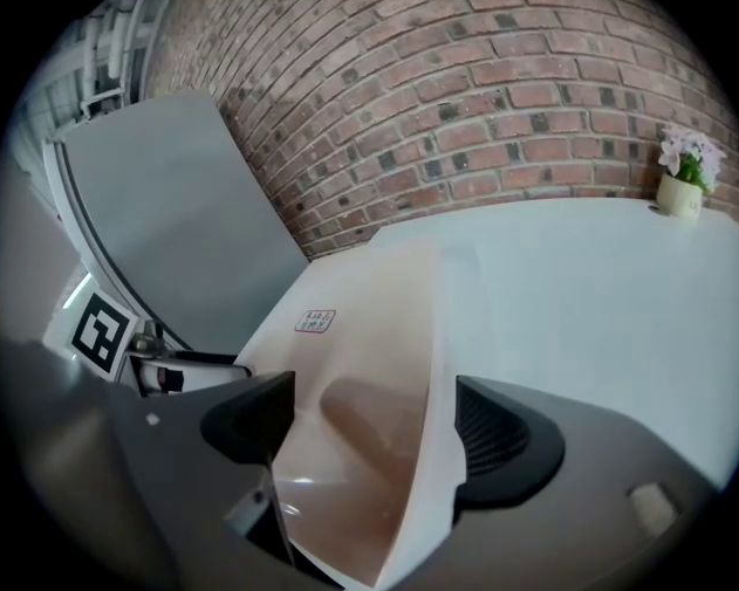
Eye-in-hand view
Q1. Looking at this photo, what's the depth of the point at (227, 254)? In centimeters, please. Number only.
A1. 41.3

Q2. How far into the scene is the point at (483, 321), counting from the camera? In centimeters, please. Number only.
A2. 18.0

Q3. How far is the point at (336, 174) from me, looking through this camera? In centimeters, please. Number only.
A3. 43.9

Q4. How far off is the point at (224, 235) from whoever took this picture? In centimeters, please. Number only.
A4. 40.2

